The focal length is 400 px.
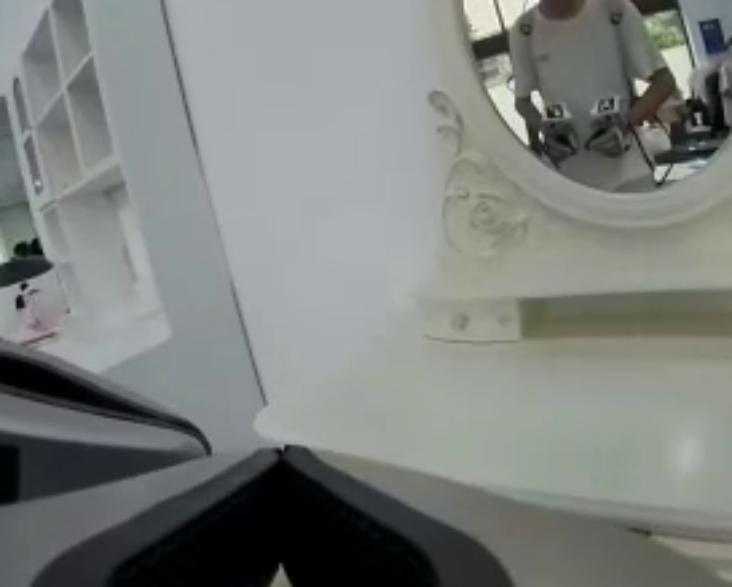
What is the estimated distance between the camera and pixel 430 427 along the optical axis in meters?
0.485

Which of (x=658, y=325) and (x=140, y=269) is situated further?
(x=140, y=269)

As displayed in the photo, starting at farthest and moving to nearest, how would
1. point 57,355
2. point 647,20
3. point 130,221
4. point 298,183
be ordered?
point 130,221
point 57,355
point 298,183
point 647,20

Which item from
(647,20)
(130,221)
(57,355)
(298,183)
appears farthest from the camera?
(130,221)

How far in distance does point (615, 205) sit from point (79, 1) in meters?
1.467

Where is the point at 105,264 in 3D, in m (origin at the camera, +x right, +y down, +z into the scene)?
(-1.066, -0.107, 1.456)

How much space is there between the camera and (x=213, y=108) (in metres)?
0.989

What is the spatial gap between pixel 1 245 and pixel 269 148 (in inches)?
154.08

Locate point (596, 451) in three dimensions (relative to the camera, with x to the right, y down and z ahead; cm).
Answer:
(23.1, 15.8, 38.1)

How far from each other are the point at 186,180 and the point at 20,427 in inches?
44.44

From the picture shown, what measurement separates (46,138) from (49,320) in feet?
2.355

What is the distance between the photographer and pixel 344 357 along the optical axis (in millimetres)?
706

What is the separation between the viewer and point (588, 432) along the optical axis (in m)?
0.409

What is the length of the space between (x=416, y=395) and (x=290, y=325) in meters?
0.618

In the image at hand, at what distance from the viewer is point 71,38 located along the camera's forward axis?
0.915m

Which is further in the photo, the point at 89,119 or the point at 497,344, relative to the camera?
the point at 89,119

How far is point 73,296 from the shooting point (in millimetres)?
1462

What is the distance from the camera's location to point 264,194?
995 mm

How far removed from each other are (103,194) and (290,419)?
1432 millimetres

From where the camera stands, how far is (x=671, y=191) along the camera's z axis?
52.2 centimetres

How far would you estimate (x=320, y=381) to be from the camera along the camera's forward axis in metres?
0.644

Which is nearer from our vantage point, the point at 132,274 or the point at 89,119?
the point at 89,119

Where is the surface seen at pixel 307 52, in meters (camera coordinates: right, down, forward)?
(-0.114, -0.515, 0.771)
